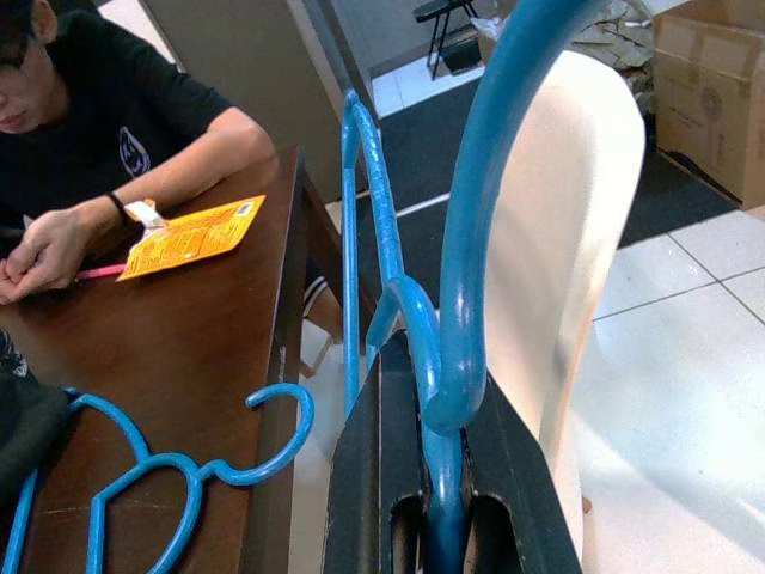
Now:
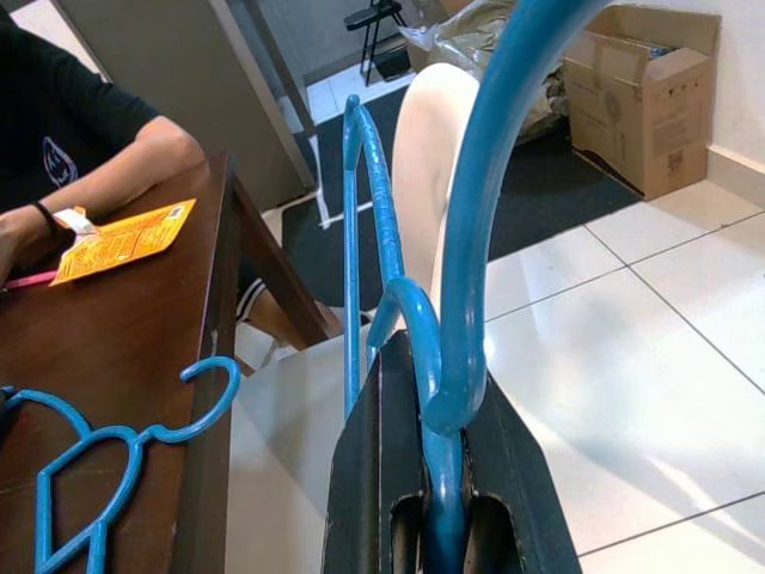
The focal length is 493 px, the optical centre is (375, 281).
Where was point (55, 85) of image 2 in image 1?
[133, 75]
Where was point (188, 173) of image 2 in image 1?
[257, 168]
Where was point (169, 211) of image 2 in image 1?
[237, 207]
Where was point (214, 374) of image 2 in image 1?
[283, 404]
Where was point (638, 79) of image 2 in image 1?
[747, 73]
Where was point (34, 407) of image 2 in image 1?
[94, 415]
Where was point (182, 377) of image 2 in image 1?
[248, 403]
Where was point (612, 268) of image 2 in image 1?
[700, 283]
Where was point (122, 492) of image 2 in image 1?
[179, 539]
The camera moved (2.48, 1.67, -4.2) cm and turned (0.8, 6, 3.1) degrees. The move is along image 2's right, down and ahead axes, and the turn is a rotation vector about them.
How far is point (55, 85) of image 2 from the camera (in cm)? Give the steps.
In image 1: (133, 75)
Lens distortion: small
Without the rotation = (133, 75) rotated by (-0.8, -6, -3.1) degrees = (55, 86)
Disparity in y = 86 - 85 = 1 px, too small to triangulate
Estimated depth ≈ 72.9 cm
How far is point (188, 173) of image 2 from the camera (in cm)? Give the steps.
In image 1: (257, 168)
Lens distortion: small
Without the rotation = (257, 168) rotated by (-0.8, -6, -3.1) degrees = (195, 180)
Disparity in x = 195 - 188 = 7 px, too small to triangulate
Estimated depth ≈ 68.7 cm
